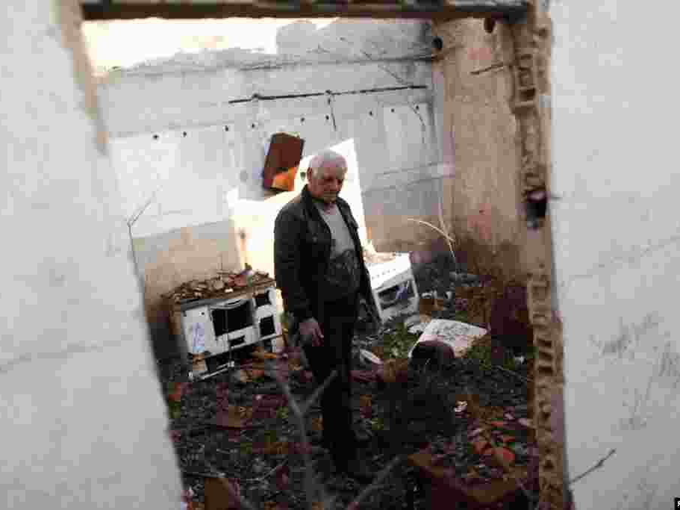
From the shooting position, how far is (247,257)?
6.43 metres

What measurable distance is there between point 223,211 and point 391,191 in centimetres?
257

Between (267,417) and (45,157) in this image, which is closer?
(45,157)

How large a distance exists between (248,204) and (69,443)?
5.18m

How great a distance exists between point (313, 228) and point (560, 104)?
1.47 metres

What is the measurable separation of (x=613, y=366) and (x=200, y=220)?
4654 millimetres

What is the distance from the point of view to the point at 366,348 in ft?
19.2

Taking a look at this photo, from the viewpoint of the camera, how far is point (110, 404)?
1382 millimetres

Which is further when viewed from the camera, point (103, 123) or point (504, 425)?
point (504, 425)

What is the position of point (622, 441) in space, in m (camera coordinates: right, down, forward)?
(1.36, 0.90, 2.60)

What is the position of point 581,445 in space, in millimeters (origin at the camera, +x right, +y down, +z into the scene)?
(1067, 840, 2383)

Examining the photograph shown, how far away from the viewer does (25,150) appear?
124 cm

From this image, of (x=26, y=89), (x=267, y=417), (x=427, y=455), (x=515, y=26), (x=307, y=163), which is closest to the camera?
(x=26, y=89)

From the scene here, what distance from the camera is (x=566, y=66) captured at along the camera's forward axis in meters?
2.15

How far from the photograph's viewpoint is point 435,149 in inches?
318

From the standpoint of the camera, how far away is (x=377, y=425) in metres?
4.19

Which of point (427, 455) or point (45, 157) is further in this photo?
point (427, 455)

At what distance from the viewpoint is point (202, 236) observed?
6.08m

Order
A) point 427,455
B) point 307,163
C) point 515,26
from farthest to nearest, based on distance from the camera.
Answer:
point 307,163, point 427,455, point 515,26

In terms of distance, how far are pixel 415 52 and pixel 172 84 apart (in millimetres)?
3618

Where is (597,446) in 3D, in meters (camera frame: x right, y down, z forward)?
(1.17, 0.88, 2.47)

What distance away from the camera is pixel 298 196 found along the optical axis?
3179 millimetres

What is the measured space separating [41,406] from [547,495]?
2170 mm
